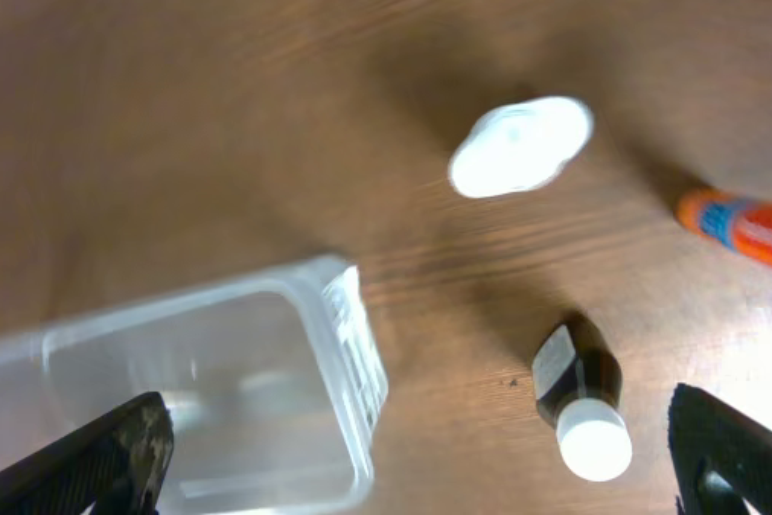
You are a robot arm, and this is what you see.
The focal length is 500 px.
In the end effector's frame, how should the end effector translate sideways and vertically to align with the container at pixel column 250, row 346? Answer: Left: 115 millimetres, then down: 156 millimetres.
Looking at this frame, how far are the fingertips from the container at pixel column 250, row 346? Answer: 302 millimetres.
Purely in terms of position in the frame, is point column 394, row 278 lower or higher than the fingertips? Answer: Higher.
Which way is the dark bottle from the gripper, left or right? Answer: Right.
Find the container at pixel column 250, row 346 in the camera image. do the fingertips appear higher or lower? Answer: Lower.
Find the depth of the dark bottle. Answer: 257 millimetres.
